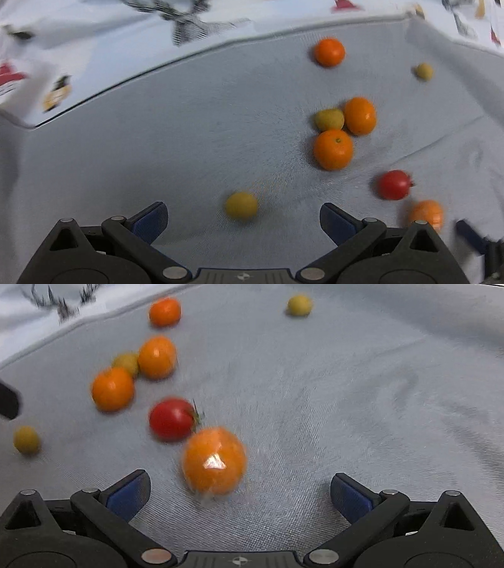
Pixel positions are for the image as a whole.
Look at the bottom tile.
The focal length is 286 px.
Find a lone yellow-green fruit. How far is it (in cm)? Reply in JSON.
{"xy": [299, 305], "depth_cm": 29.5}
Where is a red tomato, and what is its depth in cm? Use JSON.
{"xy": [172, 419], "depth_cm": 18.9}
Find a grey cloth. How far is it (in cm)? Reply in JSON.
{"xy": [357, 388], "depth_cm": 21.4}
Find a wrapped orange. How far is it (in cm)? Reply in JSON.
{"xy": [214, 460], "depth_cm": 15.1}
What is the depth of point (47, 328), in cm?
38.4
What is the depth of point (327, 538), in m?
0.14
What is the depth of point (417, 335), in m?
0.26
